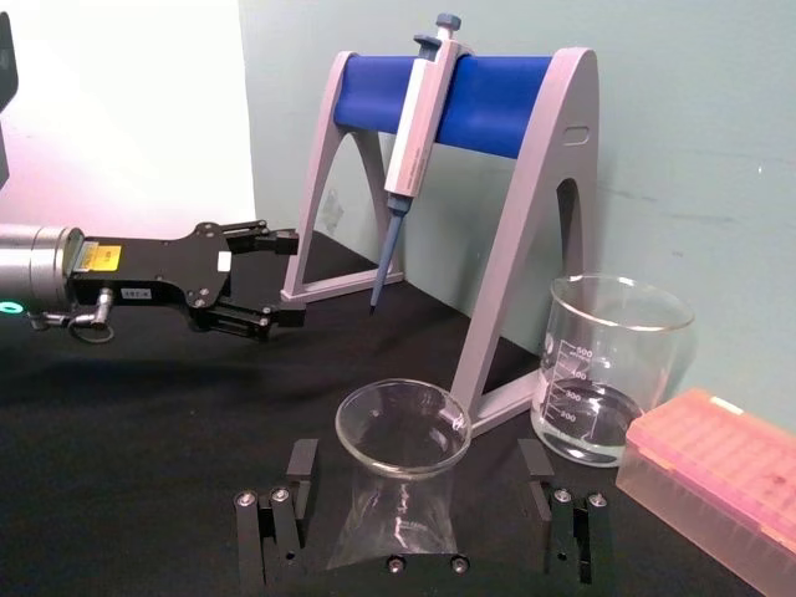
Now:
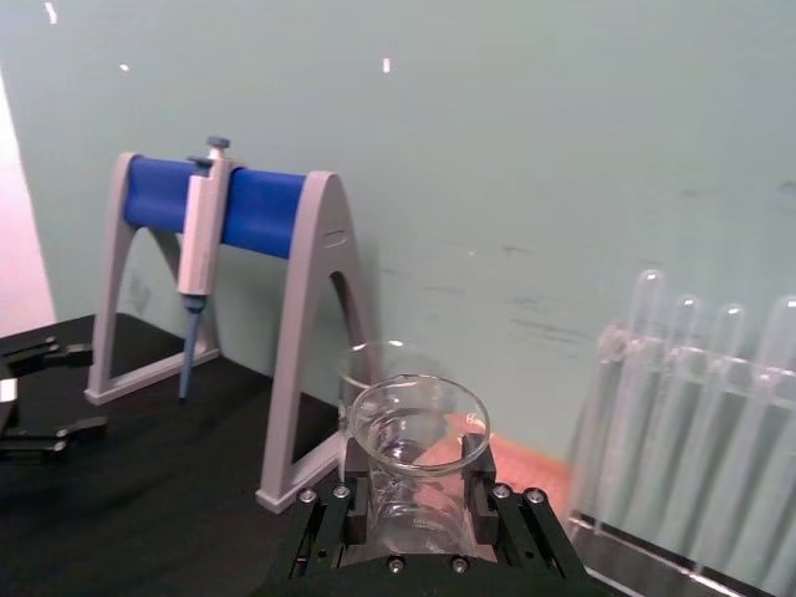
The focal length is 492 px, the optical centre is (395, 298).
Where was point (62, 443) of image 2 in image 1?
[266, 320]
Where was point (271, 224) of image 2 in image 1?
[498, 118]
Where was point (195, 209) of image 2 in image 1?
[415, 98]
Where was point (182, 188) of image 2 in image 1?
[400, 80]
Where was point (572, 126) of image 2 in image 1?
out of view
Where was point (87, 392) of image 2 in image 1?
[282, 292]
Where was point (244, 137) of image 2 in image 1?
[465, 35]
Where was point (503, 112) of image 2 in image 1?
out of view
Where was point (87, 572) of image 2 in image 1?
[274, 453]
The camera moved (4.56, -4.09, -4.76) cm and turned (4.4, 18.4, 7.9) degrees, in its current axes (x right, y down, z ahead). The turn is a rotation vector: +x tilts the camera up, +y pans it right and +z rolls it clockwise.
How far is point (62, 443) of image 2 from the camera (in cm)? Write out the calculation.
Match in image 1: (266, 320)
Lens distortion: small
Corrected for the turn = (266, 320) rotated by (-4.4, -18.4, -7.9) degrees = (81, 397)
Parallax in y = 397 - 443 = -46 px
Pixels from centre = 397 - 298 = 99 px
Depth = (focal length * move down - pixels from centre * move ahead) / parallax = (492 * (-4.09) - 99 * (-4.76)) / (-46) = (-2012.28 - (-471.24)) / (-46) = -1541.04 / (-46) = 33.5 cm
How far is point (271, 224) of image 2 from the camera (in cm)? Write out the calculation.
Match in image 1: (498, 118)
Lens distortion: small
Corrected for the turn = (498, 118) rotated by (-4.4, -18.4, -7.9) degrees = (316, 160)
Parallax in y = 160 - 224 = -64 px
Pixels from centre = 160 - 298 = -138 px
Depth = (focal length * move down - pixels from centre * move ahead) / parallax = (492 * (-4.09) - (-138) * (-4.76)) / (-64) = (-2012.28 - 656.88) / (-64) = -2669.16 / (-64) = 41.7 cm
